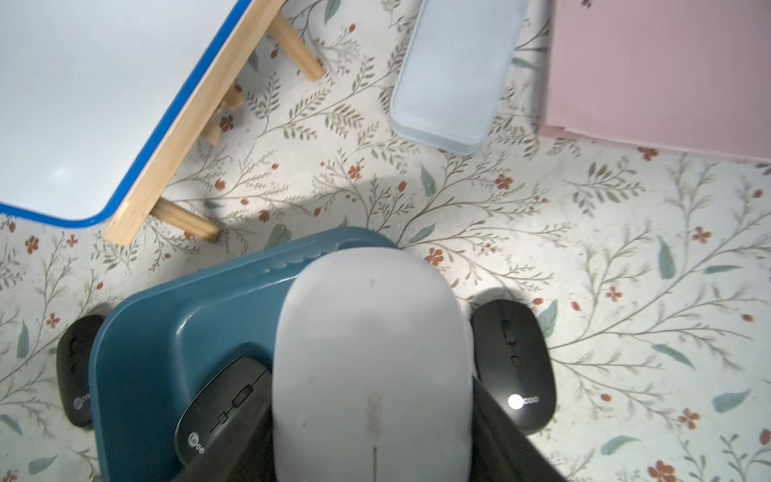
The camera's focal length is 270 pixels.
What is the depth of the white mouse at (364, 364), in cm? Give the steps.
Actual span: about 5.7 cm
Edge pixels: (273, 364), (472, 364)
Span in the image = 472 - 273 = 199 px
Distance from the camera = focal length * actual span / span in the image = 270 * 5.7 / 199 = 7.7 cm
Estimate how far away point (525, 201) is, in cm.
24.8
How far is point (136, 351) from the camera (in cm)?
22.1
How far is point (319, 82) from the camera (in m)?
0.280
